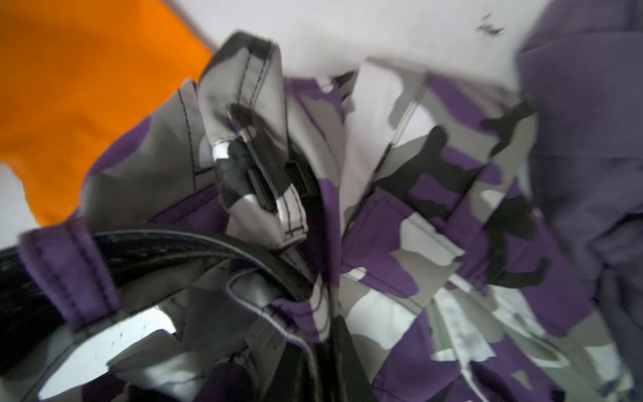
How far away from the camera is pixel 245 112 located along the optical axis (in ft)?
0.30

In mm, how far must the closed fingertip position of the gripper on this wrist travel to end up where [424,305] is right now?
105

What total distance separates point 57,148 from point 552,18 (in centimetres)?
51.1

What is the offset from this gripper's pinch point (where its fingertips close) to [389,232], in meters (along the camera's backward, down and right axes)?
(-0.070, -0.027, 0.051)

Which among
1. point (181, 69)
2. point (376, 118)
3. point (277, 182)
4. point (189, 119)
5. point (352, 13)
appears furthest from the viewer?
point (352, 13)

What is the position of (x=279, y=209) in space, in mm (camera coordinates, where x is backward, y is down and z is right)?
(-80, 4, -14)

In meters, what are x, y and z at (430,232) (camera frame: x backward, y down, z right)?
(-0.167, 0.024, 0.082)

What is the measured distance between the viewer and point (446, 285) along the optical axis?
0.597 ft

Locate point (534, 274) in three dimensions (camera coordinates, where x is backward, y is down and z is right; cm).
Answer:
(-17.5, 5.5, 16.7)

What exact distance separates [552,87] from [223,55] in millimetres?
285

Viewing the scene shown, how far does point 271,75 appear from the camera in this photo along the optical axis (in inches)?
3.79

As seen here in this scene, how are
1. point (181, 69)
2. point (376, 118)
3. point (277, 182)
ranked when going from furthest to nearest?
point (181, 69) → point (376, 118) → point (277, 182)

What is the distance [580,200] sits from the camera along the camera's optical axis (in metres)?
0.20

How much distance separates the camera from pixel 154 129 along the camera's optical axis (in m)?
0.10

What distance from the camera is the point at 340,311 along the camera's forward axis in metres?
0.09

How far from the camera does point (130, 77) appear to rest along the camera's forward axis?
22.6 centimetres

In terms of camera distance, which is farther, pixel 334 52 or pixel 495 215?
pixel 334 52

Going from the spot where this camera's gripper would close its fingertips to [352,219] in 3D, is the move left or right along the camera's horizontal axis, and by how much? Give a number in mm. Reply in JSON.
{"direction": "right", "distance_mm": 23}

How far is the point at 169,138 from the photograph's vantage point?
0.10 m

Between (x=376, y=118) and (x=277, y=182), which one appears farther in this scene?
(x=376, y=118)

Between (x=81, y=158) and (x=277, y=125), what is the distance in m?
0.24

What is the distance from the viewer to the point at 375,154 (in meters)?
0.17

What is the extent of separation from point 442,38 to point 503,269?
0.23 m

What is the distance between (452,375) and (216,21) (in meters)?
0.38

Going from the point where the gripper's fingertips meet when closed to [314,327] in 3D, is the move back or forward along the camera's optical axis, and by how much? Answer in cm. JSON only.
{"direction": "back", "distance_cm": 2.4}

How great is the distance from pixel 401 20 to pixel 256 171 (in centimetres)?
26.2

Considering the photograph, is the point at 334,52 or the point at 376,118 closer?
the point at 376,118
